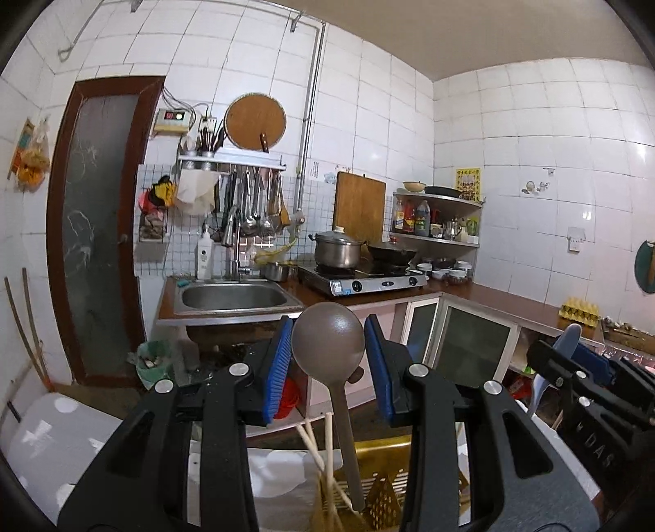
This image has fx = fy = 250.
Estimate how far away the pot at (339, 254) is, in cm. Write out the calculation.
Actual size ~ 27.2 cm
Edge pixels: (314, 255), (365, 241)
Size in the image = sqrt((365 - 314)**2 + (255 - 241)**2) = 53 px
Distance from the camera = focal length * actual size / size in the image = 250 * 27.2 / 53 = 128.3 cm
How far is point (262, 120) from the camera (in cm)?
126.0
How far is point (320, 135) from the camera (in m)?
1.49
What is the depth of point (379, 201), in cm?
180.1
